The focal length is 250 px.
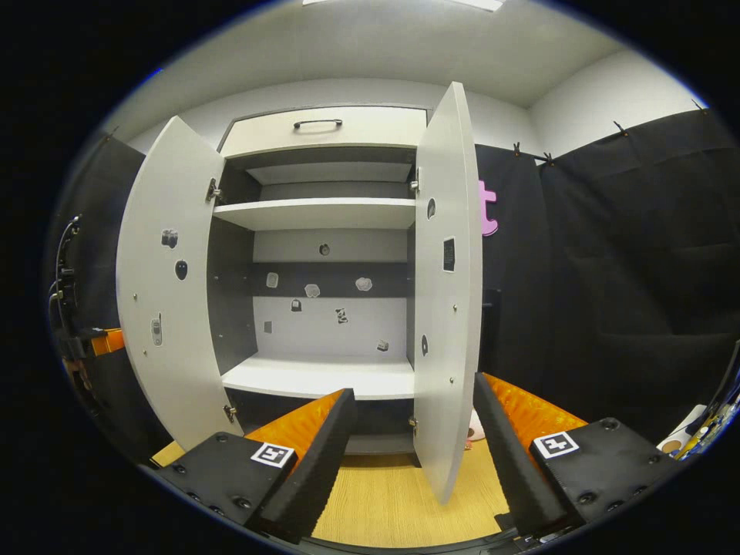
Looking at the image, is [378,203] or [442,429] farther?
[378,203]

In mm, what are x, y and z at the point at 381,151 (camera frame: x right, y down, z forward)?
(16, -329, 502)

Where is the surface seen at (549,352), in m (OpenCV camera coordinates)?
(0.824, 0.402, 0.876)

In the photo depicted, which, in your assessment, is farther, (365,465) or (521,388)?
(521,388)

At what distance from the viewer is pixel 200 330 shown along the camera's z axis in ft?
1.334

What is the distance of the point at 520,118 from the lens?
1377mm

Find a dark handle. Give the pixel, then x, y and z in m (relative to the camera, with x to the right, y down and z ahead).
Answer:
(319,123), at (-0.135, -0.403, 0.464)

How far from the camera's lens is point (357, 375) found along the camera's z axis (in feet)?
1.928

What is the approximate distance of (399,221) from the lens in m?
0.628

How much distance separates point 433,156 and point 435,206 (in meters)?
0.106

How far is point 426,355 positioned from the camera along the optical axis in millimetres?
386

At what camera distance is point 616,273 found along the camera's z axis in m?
0.611

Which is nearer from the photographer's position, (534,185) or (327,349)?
(327,349)

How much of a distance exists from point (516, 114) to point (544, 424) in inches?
94.57

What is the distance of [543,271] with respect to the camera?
90.7 centimetres

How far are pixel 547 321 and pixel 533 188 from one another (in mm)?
737

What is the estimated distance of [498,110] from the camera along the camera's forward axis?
1369mm

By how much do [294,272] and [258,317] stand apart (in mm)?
201

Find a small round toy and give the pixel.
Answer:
(475, 426)
